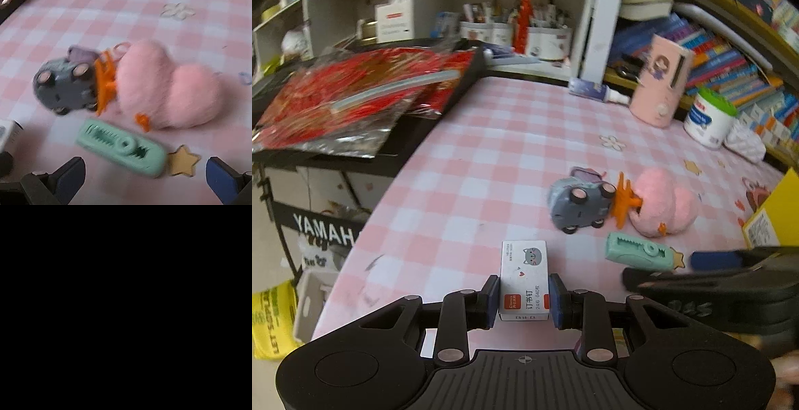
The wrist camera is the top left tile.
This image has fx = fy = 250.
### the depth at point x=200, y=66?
Estimated at 16.9 centimeters.

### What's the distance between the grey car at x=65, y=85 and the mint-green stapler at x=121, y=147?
They're about 6.8 centimeters apart.

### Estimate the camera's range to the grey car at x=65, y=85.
I'd estimate 19.7 centimeters.

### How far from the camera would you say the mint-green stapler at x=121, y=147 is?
Somewhere near 17.6 centimeters.

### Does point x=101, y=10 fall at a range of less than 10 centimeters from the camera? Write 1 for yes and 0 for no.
0

